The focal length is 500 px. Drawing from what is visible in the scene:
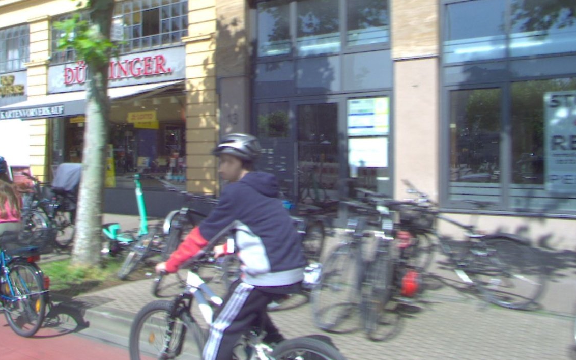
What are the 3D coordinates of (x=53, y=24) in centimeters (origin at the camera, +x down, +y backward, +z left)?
(-170, -547, 265)

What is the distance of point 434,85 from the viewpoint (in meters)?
8.35

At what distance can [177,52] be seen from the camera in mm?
11271

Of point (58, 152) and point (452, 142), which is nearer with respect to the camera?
point (452, 142)

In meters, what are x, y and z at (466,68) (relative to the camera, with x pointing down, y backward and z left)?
(-1.76, -8.28, -2.94)

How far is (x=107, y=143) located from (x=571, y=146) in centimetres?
668

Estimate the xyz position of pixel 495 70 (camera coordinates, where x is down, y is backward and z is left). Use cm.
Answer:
(-170, -808, -332)

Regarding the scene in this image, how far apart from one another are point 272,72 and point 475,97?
4109 millimetres

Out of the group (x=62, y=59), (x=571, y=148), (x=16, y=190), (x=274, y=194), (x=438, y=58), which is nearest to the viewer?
(x=274, y=194)

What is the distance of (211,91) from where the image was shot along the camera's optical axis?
10.7m

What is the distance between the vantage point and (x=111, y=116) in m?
6.36

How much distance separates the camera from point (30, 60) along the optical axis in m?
14.6

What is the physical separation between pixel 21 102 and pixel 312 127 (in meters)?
7.74

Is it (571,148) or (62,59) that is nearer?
(571,148)

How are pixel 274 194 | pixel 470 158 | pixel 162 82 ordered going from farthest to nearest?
pixel 470 158 > pixel 162 82 > pixel 274 194

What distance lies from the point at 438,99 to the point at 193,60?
17.8ft

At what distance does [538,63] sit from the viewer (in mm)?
7771

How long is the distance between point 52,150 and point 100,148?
8.55 metres

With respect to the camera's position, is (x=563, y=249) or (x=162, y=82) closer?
(x=563, y=249)

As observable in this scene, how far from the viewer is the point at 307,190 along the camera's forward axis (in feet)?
8.27

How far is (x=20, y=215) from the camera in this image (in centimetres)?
429

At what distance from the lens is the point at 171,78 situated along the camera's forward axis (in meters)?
11.4

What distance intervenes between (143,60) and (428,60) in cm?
682
